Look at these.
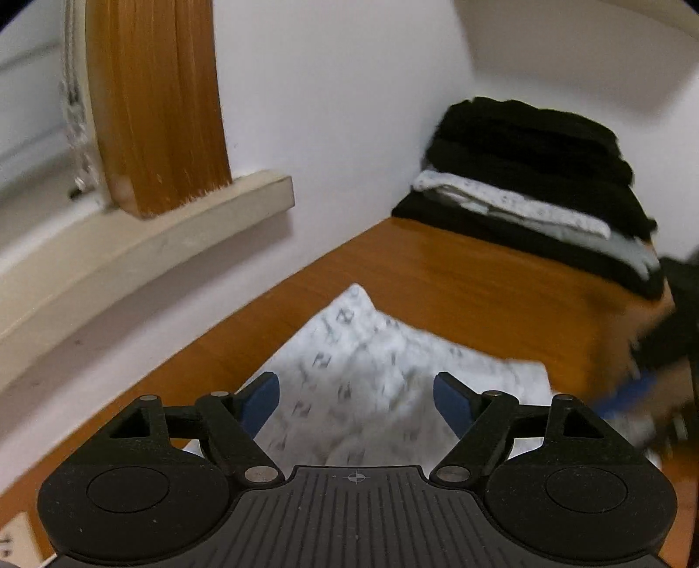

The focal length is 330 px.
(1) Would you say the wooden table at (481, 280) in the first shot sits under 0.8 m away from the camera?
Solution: Yes.
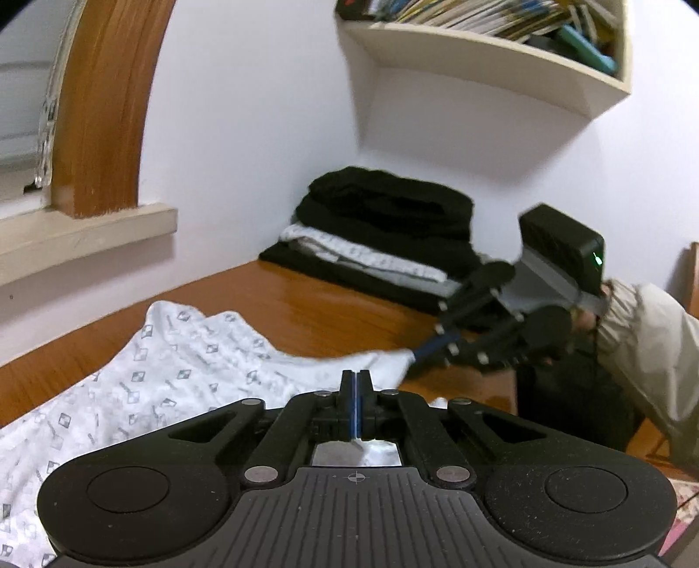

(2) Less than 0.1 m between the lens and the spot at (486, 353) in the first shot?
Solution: No.
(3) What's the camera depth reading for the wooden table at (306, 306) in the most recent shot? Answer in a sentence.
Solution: The depth is 0.412 m.
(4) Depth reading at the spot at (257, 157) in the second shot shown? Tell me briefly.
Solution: 0.437 m, roughly.
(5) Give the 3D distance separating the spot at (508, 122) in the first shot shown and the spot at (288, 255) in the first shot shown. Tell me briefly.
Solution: Roughly 0.321 m.
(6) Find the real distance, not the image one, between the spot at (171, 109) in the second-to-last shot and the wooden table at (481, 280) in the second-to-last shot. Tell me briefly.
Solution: 0.307 m or so.
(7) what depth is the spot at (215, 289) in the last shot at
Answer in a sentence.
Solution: Its depth is about 0.397 m.
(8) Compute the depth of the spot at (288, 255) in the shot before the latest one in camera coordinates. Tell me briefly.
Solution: 0.314 m from the camera.
